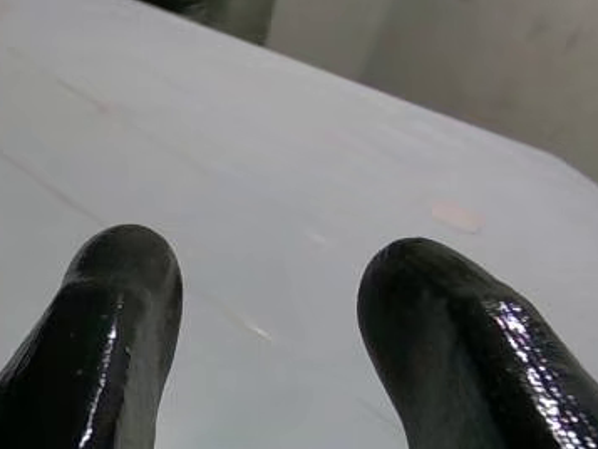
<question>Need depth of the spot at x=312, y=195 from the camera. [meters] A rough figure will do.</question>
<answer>That's 0.44 m.</answer>
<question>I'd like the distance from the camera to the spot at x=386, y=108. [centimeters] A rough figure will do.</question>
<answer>Roughly 80 cm from the viewpoint.</answer>
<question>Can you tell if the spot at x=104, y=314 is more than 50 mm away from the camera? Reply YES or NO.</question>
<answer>YES</answer>
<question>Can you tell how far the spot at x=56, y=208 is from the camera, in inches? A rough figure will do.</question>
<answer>Somewhere near 12 in.</answer>
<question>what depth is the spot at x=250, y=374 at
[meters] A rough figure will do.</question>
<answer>It's about 0.25 m away.</answer>
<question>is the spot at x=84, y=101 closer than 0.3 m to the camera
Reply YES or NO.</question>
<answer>NO</answer>
